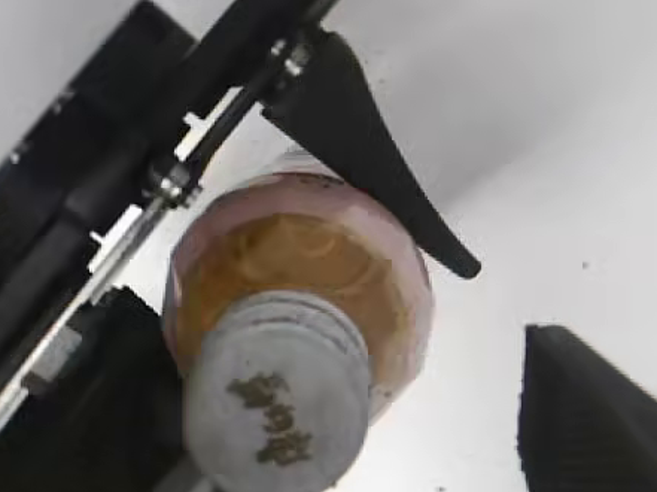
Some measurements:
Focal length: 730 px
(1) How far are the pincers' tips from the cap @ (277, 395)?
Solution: 14 millimeters
